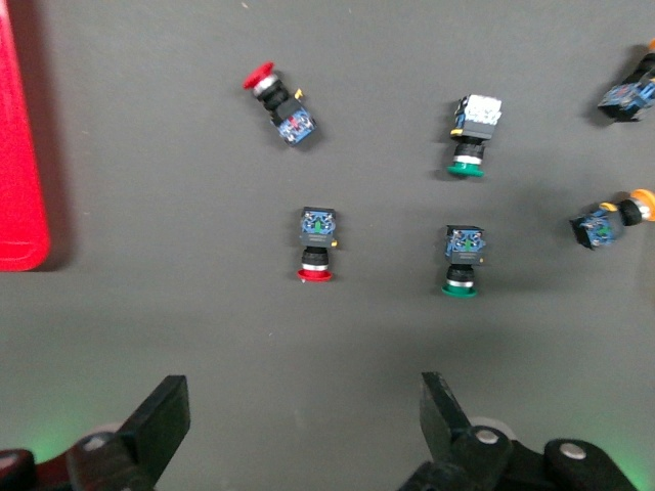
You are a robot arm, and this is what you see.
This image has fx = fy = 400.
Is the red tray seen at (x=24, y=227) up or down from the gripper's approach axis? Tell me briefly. Move up.
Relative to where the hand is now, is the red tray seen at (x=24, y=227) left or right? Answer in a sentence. To grasp the red tray seen at (x=24, y=227), the jaws have to slide left.
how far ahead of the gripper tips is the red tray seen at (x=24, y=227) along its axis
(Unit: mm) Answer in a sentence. In the gripper's forward direction, the gap from the tips to the red tray seen at (x=24, y=227) measures 275 mm.
